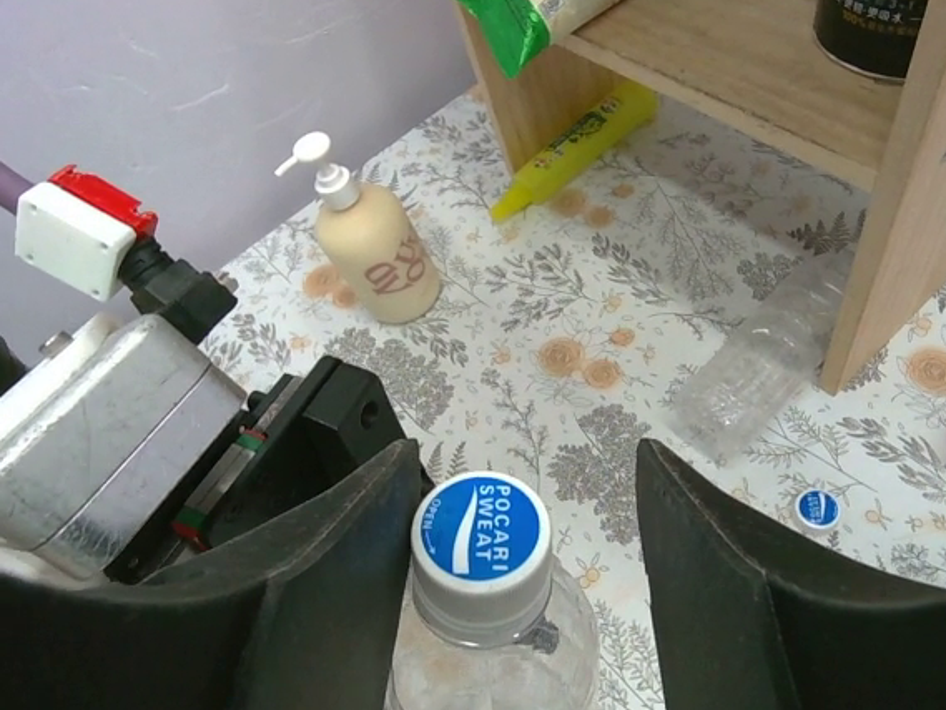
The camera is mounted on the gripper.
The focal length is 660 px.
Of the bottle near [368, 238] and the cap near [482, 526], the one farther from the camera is the bottle.
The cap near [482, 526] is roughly 28 millimetres across.
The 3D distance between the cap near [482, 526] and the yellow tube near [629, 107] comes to 618 millimetres.
